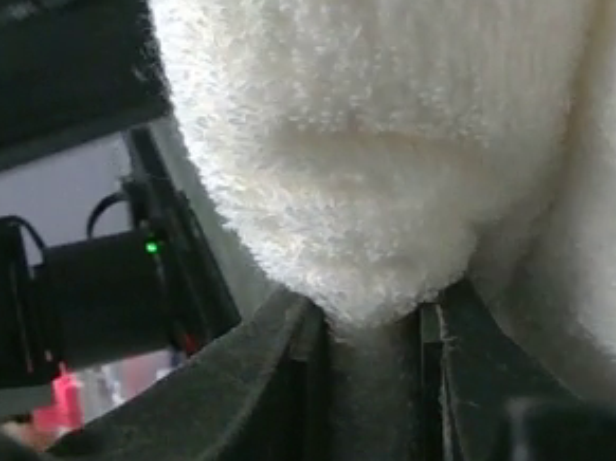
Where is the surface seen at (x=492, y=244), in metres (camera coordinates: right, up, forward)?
(0.026, -0.002, 0.127)

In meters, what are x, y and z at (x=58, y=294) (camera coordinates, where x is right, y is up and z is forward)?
(-0.115, -0.029, 0.450)

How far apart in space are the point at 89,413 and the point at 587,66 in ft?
1.176

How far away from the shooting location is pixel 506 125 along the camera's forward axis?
115mm

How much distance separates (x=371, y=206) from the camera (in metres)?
0.115

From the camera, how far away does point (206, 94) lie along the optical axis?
0.361 feet

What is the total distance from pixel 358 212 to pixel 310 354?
2.1 centimetres

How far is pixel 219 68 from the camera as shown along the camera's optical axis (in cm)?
10.8

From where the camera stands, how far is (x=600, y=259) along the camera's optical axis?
0.116 metres

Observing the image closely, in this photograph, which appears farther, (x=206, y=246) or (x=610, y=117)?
(x=206, y=246)

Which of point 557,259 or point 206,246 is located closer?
point 557,259

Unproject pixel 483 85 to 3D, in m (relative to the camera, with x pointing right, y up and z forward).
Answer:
(0.022, 0.018, 0.112)

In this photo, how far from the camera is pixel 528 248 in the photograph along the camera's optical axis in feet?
0.424

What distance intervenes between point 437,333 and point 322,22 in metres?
0.038

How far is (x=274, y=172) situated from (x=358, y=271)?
1.6 centimetres

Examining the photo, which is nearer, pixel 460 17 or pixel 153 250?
pixel 460 17

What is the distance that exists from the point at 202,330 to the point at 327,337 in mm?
340

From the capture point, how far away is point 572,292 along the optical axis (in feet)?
0.401

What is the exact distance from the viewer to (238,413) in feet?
0.273

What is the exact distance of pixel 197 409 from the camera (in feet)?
0.279

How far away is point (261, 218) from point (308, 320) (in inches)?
0.57
